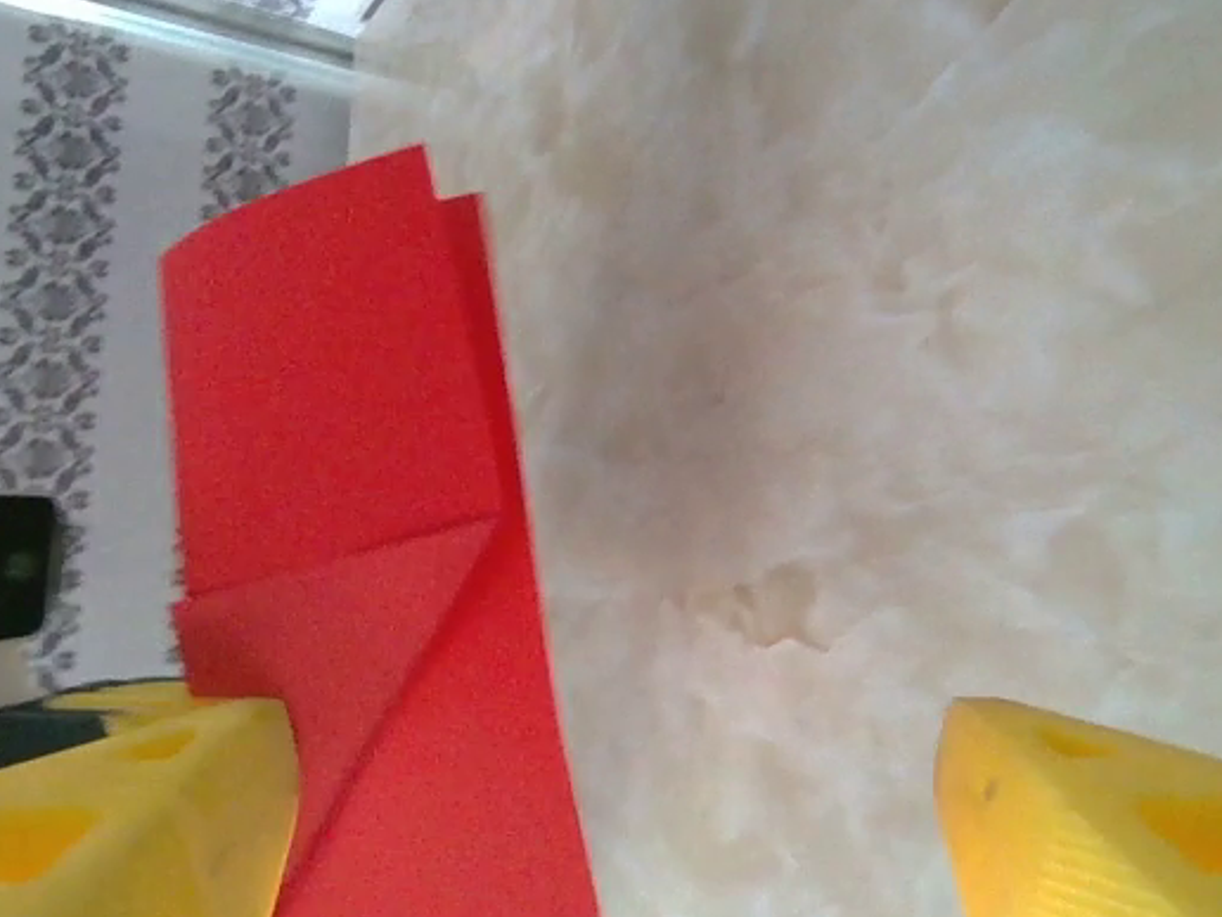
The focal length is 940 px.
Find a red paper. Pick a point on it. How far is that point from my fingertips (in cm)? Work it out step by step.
Where the fingertips would meet: at (617, 746), depth ≈ 9.3 cm
Red paper: at (399, 633), depth ≈ 22.8 cm
Ahead = object depth - fingertip depth = 22.8 - 9.3 = 13.5 cm
Right of the fingertips ≈ -5.3 cm
Down from the fingertips ≈ 2.4 cm
Distance = √(ahead² + right² + down²) = √(13.5² + (-5.3)² + 2.4²) = 14.7 cm
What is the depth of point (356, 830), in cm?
22.8
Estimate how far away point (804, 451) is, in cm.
29.9
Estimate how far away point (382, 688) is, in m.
0.23
